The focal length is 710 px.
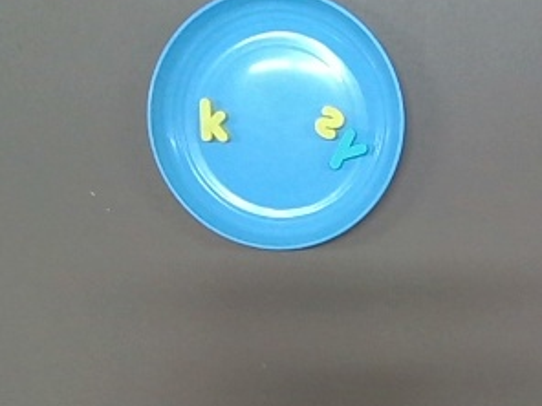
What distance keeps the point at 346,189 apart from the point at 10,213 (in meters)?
0.284

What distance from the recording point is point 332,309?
23.40 inches

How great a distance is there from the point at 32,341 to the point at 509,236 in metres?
0.421

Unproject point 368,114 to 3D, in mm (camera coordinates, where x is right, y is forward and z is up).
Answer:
(77, 559, 69)

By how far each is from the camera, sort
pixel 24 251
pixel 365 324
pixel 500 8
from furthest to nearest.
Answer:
pixel 24 251 → pixel 365 324 → pixel 500 8

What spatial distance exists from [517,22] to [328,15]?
0.475ft

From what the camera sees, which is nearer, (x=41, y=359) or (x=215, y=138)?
(x=215, y=138)

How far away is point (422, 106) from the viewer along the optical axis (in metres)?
0.561

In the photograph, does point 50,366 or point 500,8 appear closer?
point 500,8

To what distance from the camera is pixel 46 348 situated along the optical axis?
0.641 meters

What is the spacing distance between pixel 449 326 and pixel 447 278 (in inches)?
1.63

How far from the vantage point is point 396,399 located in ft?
1.953

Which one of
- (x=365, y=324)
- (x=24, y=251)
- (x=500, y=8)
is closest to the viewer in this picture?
(x=500, y=8)

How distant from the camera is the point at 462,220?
567 mm

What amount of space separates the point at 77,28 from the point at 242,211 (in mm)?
191

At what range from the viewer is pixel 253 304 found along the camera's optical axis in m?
0.605

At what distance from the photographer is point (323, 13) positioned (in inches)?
21.65

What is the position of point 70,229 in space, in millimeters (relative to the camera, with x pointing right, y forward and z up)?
(-165, 622, -24)

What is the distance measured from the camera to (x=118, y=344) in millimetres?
630

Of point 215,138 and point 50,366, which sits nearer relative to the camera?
point 215,138

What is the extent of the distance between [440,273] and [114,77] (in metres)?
0.306

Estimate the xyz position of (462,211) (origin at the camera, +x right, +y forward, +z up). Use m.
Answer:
(0.156, 0.566, -0.006)

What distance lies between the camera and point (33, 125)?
0.616 meters
